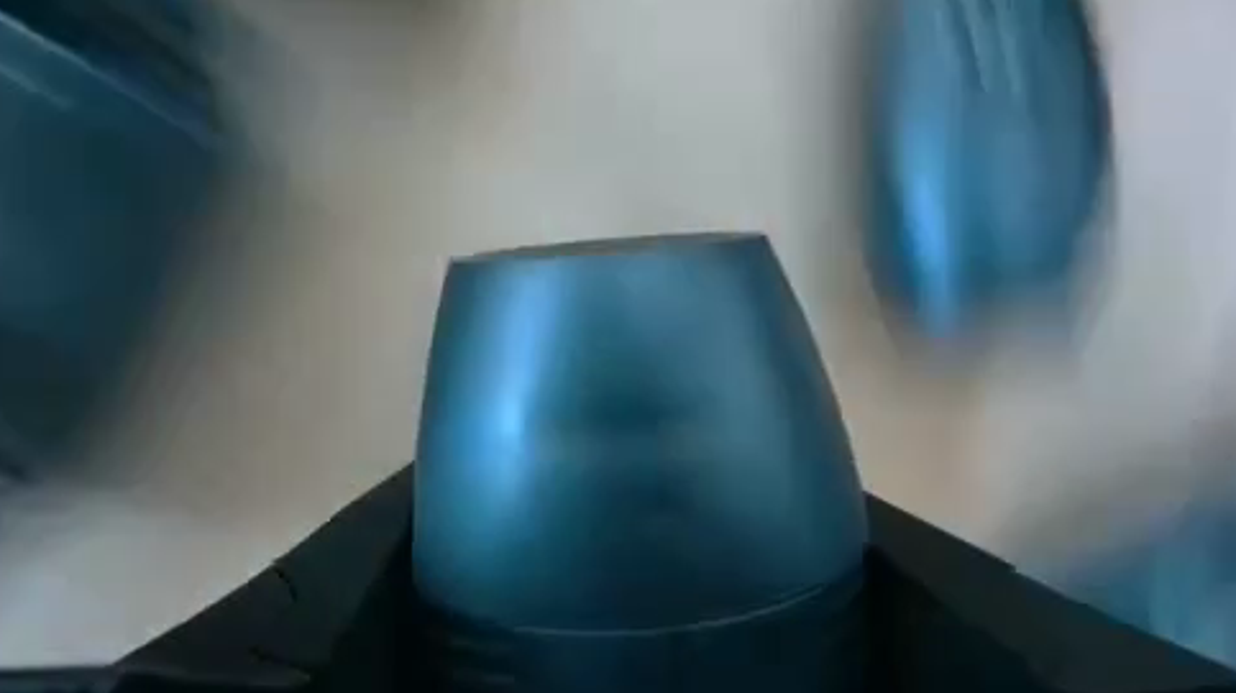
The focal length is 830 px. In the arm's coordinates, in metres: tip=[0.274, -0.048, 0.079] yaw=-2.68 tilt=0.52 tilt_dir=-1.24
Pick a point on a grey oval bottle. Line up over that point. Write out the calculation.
Grey oval bottle: pixel (633, 464)
Spot straight below the gripper: (618, 500)
Gap right in the picture ≈ -0.005 m
Gap up in the picture ≈ 0.003 m
Picture right, in the arm's axes = (cos(yaw), sin(yaw)) = (cos(-2.68), sin(-2.68)) = (-0.895, -0.445)
Picture up, in the arm's axes = (-sin(yaw), cos(yaw)) = (0.445, -0.895)
Move = gap right × picture right + gap up × picture up = -0.005 × (-0.895, -0.445) + 0.003 × (0.445, -0.895) = (0.006, 0.000) m
Target = tip + move = (0.274, -0.048) + (0.006, 0.000) = (0.280, -0.048) m
Length of the move = √(0.006² + 0.000²) = 0.006 m
Already lined up (within 0.02 m)? 0.006 < 0.02, so yes
